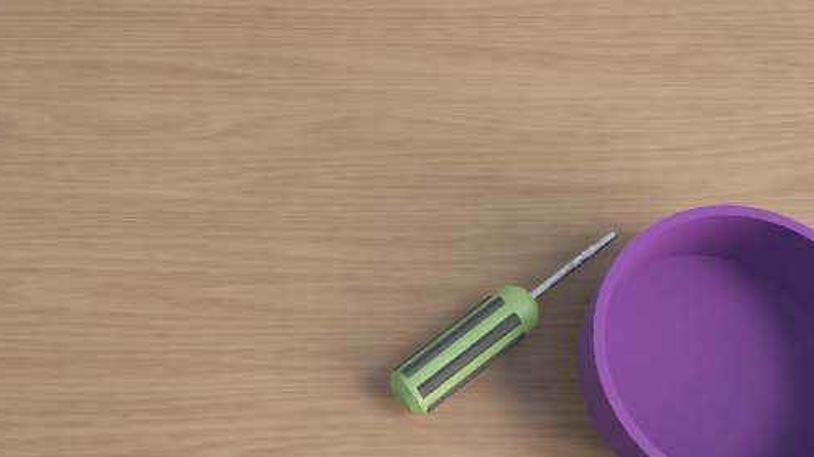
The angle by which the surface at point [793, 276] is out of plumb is 8°.
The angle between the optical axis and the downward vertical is 20°.
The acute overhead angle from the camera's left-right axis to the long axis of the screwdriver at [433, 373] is 39°.
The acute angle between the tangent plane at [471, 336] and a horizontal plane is 8°.
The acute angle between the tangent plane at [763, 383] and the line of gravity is 90°.
